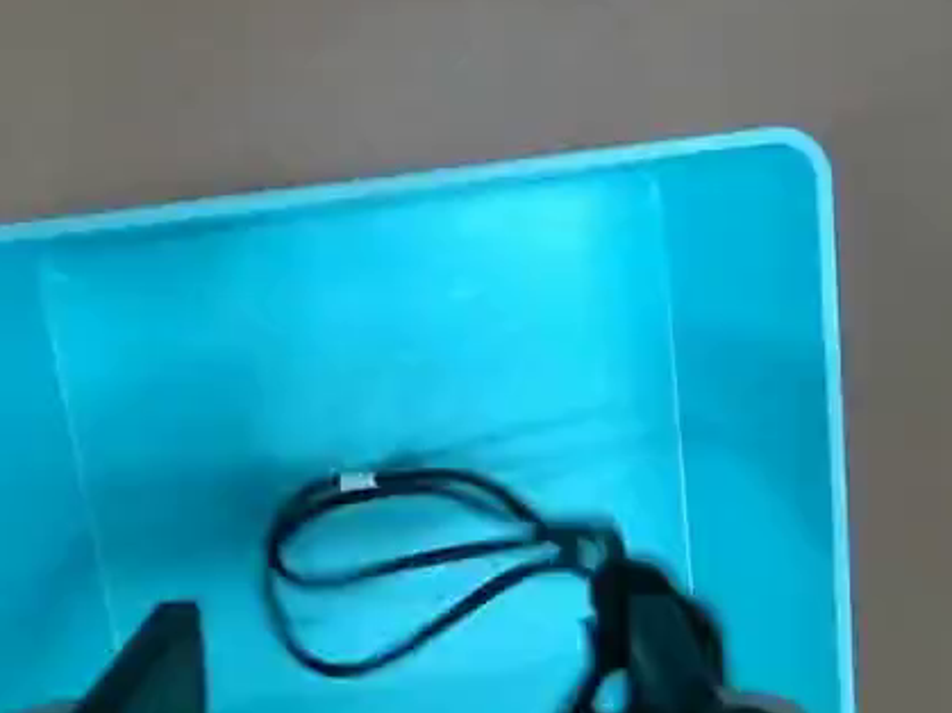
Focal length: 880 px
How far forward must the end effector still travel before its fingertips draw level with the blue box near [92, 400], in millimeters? 147 millimeters
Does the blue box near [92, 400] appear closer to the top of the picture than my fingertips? yes
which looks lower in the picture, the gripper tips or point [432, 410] the gripper tips
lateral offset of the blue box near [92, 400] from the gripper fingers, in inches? left 4.8 inches
